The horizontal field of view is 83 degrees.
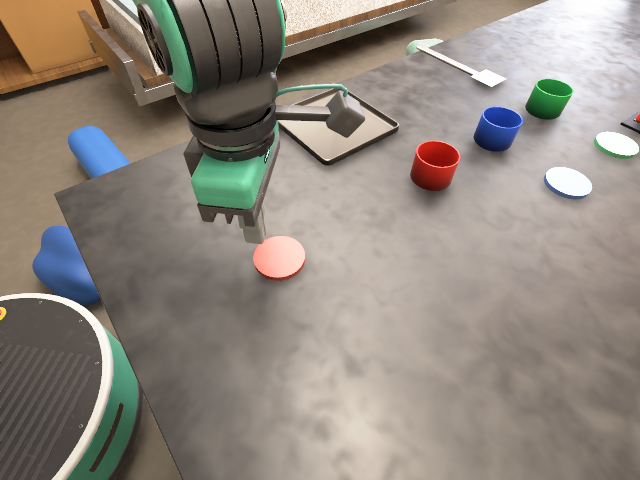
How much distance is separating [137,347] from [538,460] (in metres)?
0.388

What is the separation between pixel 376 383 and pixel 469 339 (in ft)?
0.367

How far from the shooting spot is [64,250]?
1.197m

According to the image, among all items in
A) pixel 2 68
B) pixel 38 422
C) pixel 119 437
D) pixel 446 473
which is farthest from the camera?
pixel 2 68

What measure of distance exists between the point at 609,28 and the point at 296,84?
1596 millimetres

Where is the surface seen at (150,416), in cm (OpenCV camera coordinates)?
(-47.6, 49.6, 102.0)

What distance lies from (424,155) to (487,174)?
100 mm

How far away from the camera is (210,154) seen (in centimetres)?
28.5

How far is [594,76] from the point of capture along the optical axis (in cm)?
73.9

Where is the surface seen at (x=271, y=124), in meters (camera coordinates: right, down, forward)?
(-0.037, -0.089, 0.280)

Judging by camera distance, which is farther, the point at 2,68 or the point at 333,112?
the point at 2,68

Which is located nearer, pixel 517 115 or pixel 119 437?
pixel 517 115

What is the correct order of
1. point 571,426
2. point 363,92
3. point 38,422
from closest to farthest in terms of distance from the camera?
point 571,426 < point 363,92 < point 38,422

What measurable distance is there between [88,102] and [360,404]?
7.681 ft

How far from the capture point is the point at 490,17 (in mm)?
2857

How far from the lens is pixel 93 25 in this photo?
176.4cm

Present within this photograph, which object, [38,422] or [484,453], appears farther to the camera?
[38,422]

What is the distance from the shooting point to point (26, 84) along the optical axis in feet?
6.688

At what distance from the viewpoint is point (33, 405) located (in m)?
0.783

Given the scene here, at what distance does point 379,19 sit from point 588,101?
6.288 feet

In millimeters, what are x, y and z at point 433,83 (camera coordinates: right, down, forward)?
(223, -308, 714)

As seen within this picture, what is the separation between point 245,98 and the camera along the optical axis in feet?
0.857

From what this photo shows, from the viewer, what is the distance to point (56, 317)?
2.996ft
